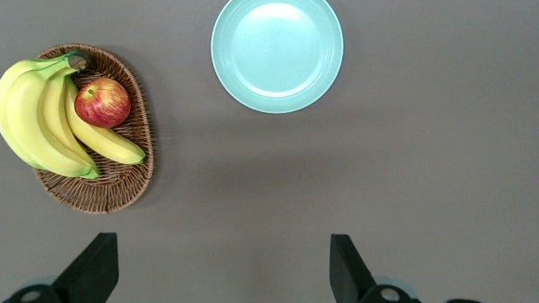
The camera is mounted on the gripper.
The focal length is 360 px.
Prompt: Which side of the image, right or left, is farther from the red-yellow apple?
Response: right

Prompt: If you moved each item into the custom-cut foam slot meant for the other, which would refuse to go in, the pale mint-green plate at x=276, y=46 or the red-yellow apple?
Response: the pale mint-green plate

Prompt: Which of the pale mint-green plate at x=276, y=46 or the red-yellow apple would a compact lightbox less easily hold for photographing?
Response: the pale mint-green plate

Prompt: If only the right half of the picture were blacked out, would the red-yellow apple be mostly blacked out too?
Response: no

